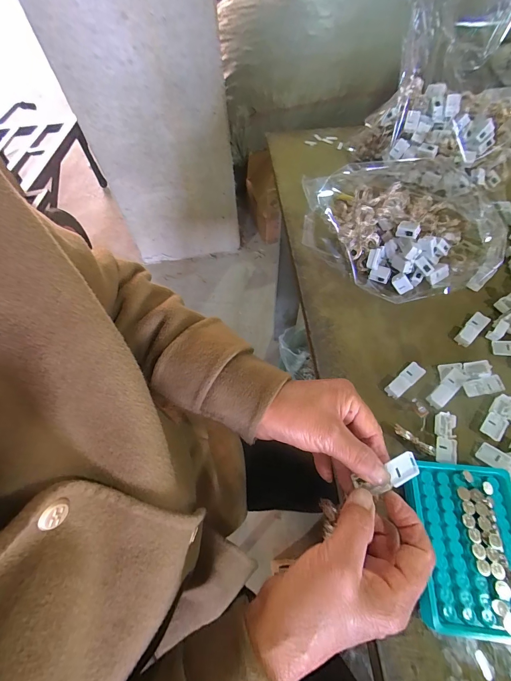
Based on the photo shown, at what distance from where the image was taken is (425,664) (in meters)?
0.251

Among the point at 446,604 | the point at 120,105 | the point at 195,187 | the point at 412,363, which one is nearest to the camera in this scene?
the point at 446,604

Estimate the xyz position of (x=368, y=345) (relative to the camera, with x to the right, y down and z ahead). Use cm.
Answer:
(14.4, 0.7, 39.0)

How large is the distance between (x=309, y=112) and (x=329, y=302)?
109.6 centimetres

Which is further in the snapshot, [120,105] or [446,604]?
[120,105]

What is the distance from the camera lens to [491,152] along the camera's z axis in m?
0.441

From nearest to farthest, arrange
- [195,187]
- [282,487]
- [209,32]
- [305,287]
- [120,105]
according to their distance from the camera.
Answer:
[305,287], [282,487], [209,32], [120,105], [195,187]

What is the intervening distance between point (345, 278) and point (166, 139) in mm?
819

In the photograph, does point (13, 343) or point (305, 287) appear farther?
point (305, 287)

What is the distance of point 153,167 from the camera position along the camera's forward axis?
1.009 m

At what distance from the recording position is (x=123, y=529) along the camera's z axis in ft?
0.626

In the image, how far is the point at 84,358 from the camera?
181 millimetres

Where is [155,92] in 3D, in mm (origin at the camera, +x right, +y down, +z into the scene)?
(-268, -665, 818)

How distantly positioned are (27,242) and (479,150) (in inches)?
22.99

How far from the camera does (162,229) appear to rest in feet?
4.096

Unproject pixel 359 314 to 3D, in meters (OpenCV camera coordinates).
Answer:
(0.141, -0.035, 0.412)

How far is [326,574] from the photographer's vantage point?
7.35 inches

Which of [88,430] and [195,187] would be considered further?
[195,187]

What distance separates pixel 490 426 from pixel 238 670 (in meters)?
0.325

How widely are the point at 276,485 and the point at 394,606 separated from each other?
348 mm

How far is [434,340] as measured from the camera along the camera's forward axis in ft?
1.289

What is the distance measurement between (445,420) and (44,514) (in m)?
0.369

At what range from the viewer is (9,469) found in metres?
0.156
